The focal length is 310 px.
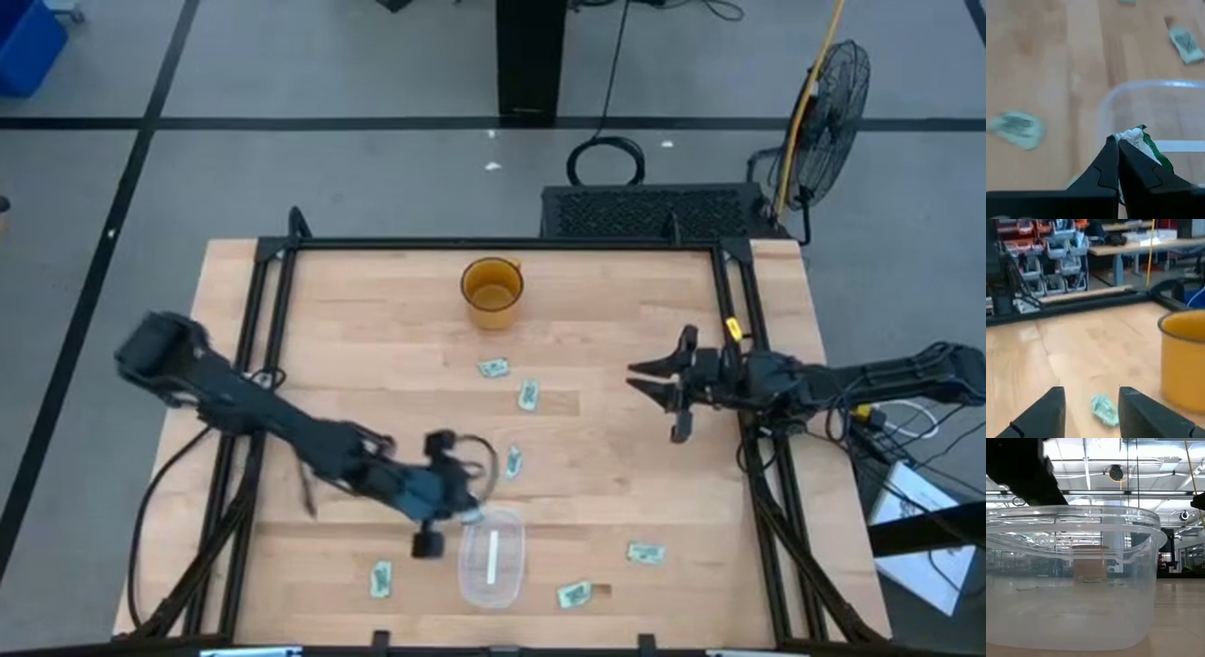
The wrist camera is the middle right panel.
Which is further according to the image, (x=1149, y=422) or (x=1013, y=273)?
(x=1013, y=273)

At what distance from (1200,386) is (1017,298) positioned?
0.492 metres

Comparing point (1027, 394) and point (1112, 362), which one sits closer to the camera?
point (1027, 394)

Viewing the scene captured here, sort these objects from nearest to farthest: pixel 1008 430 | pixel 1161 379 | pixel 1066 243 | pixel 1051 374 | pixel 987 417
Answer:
1. pixel 1008 430
2. pixel 987 417
3. pixel 1161 379
4. pixel 1051 374
5. pixel 1066 243

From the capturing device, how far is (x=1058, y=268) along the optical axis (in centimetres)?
256.2

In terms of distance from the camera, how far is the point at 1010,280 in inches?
27.10

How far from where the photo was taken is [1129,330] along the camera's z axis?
0.623 meters

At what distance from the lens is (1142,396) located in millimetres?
98

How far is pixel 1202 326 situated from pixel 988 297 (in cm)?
48.1

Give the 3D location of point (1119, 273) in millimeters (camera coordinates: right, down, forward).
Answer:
(197, -478, 2761)

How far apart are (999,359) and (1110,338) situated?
0.209 m

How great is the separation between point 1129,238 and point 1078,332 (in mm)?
2268

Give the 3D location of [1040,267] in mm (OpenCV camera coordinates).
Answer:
(-461, -500, 2538)

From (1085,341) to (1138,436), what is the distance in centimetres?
49.8

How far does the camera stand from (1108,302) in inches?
30.46

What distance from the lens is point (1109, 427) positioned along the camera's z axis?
34.9 centimetres

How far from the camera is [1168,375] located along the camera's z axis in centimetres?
38.1

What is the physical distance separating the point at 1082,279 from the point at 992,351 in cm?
215.3

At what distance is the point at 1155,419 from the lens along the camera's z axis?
0.260 ft

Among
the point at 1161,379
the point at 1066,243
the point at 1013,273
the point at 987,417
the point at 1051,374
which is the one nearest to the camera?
the point at 987,417

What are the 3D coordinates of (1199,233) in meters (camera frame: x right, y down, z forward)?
(0.805, -0.737, 2.570)

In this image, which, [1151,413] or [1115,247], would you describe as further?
[1115,247]

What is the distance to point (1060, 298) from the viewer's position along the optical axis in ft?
2.751
